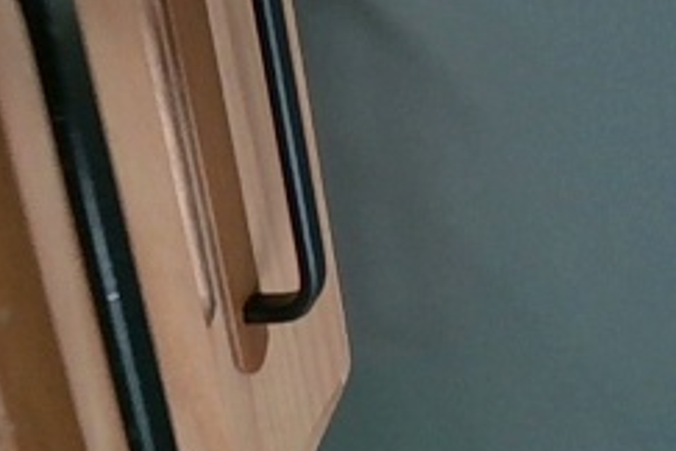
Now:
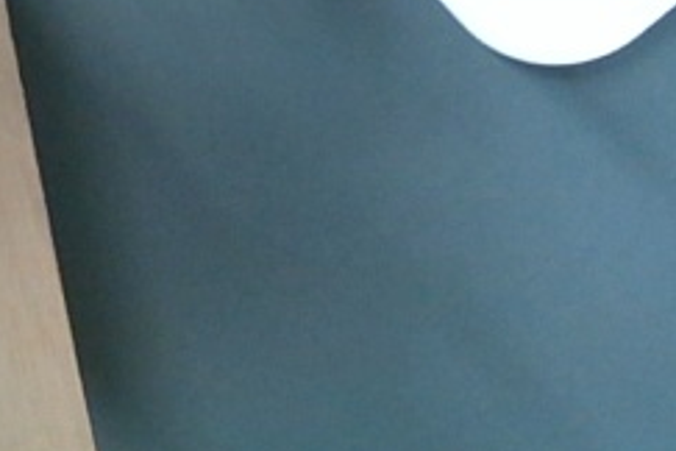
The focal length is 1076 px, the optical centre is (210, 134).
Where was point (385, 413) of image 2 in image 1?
[620, 264]
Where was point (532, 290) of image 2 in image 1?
out of view
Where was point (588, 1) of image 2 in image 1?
out of view
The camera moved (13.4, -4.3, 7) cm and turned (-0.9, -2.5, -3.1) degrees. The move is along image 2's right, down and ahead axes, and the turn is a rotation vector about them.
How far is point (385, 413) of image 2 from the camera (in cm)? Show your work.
Match in image 1: (620, 264)
Lens distortion: small
With the camera's turn undone = (620, 264) rotated by (0.9, 2.5, 3.1) degrees = (666, 273)
Disparity in x = 666 - 385 = 281 px
Pixels from centre = 666 - 210 = 456 px
Depth = (focal length * move right - pixels from centre * move ahead) / disparity = (1076 * 13.4 - 456 * 7) / 281 = (14418.4 - 3192) / 281 = 11226.4 / 281 = 40.0 cm
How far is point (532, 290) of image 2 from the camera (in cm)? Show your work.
Match in image 1: out of view, so can't triangulate
Depth ~ 35.5 cm
